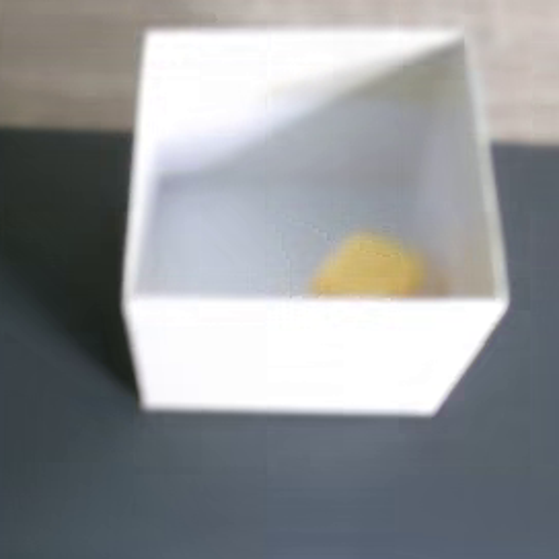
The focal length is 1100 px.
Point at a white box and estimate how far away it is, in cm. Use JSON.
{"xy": [309, 350], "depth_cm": 50.7}
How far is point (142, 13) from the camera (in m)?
0.73
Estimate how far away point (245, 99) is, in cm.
58.6
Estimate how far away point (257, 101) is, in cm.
58.8
